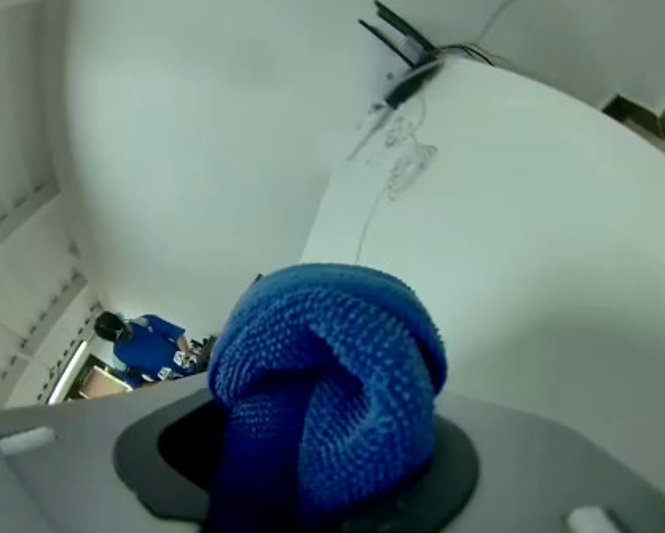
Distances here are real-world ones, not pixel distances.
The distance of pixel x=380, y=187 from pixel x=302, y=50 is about 25.2 inches.
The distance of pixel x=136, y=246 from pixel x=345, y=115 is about 71.0 inches.
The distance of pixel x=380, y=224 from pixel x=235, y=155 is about 34.9 inches.
